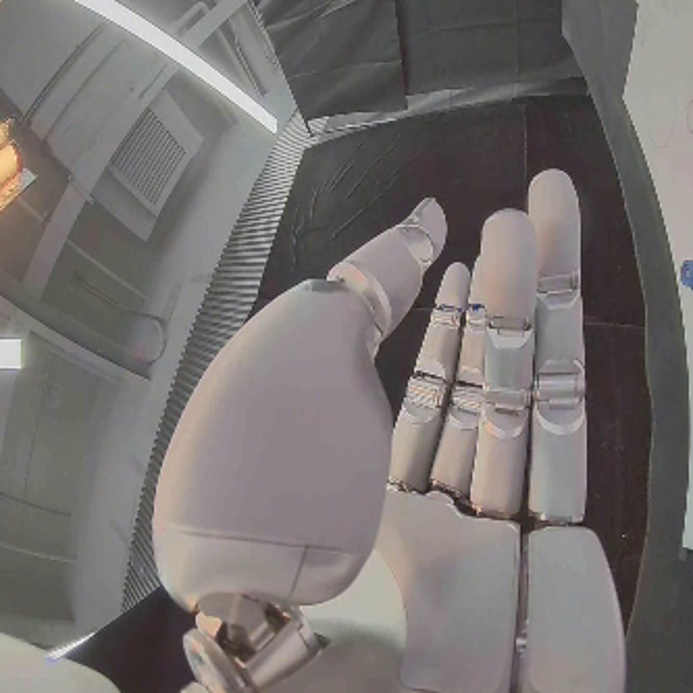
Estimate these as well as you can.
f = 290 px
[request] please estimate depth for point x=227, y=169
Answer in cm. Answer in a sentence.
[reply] Point x=227, y=169 lies at roughly 159.6 cm from the camera.
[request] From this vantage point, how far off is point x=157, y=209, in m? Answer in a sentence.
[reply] The depth of point x=157, y=209 is 1.385 m.
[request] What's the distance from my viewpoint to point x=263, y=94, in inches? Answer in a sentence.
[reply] In camera coordinates, point x=263, y=94 has a depth of 80.4 in.
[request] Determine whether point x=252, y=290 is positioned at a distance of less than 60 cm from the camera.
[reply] No
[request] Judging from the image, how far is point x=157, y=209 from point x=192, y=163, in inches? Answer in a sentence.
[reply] Measured in 3D, the distance from point x=157, y=209 to point x=192, y=163 is 13.9 in.
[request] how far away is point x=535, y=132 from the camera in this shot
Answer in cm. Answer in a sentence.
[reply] Point x=535, y=132 lies at roughly 72.2 cm from the camera.
